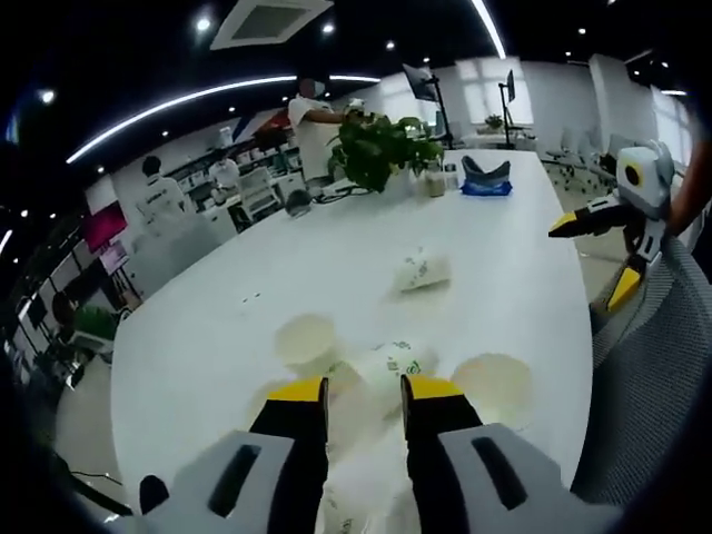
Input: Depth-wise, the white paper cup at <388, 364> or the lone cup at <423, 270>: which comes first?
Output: white paper cup
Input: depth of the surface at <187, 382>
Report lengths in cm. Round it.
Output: 29
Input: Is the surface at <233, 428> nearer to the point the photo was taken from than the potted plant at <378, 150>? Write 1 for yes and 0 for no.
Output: 1
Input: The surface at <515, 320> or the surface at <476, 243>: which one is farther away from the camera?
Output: surface at <476, 243>
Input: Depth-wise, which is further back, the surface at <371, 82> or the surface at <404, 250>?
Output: surface at <371, 82>
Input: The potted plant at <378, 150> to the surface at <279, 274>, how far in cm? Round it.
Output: 45
